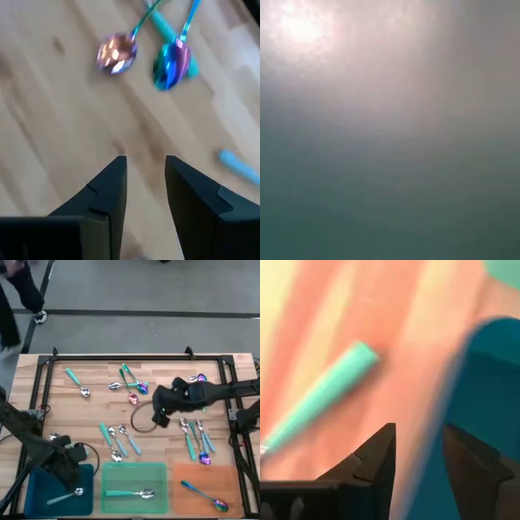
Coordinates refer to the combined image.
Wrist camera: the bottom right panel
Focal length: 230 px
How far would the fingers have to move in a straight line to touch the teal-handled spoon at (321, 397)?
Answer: 0.097 metres
